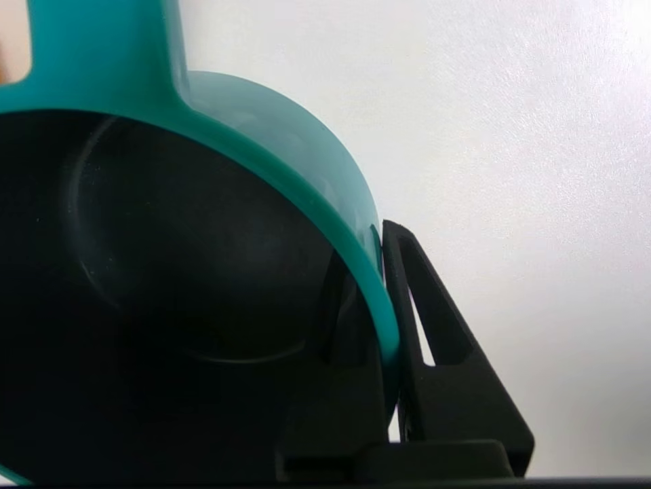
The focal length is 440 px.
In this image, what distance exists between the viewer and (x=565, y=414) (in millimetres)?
221

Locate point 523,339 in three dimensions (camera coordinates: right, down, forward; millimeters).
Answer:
(99, 47, 214)

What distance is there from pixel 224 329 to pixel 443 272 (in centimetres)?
12.9

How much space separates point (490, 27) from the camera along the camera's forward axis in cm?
17.9

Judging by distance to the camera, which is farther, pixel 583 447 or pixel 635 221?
pixel 583 447

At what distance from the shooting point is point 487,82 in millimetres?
185

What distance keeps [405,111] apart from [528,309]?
11.1cm

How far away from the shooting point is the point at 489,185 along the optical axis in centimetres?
19.7

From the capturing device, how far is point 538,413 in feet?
0.733

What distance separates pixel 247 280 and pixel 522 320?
15.6 cm

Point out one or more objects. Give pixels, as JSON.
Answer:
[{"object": "teal saucepan", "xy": [285, 155]}]

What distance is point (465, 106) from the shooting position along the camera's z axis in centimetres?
19.0

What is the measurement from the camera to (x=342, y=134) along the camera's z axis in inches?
8.08

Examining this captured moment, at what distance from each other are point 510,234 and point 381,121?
0.079 metres

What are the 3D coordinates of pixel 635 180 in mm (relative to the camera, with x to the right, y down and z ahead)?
(134, -28, 183)

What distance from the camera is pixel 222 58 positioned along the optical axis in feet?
0.684

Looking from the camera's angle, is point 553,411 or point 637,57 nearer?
point 637,57
